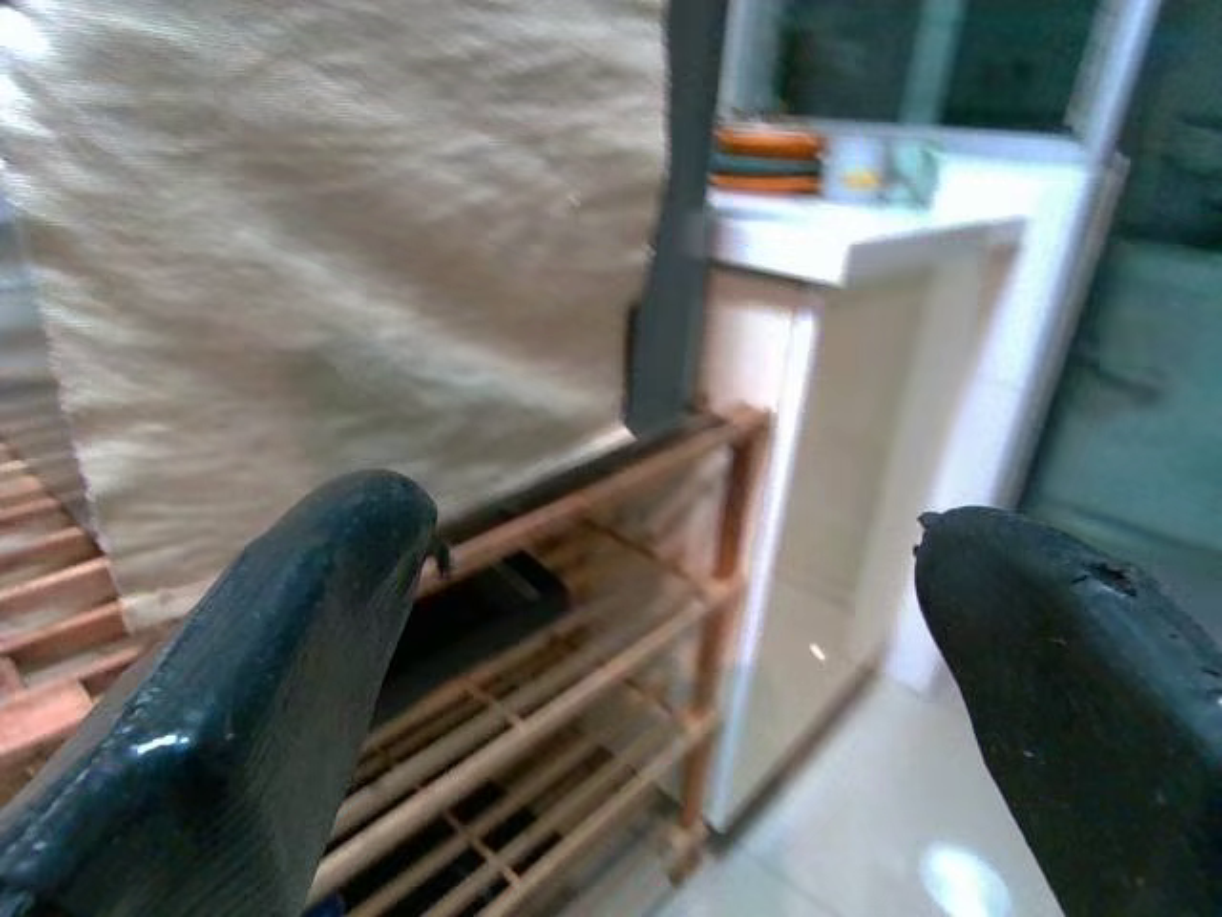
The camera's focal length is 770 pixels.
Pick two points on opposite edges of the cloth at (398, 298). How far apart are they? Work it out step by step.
Physical span ≈ 32.0 cm
Opposite edges: (41, 298), (631, 298)
Span in pixels = 631 − 41 = 590 px
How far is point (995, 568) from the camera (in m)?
0.08
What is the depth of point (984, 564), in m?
0.08
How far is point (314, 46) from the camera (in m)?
0.31
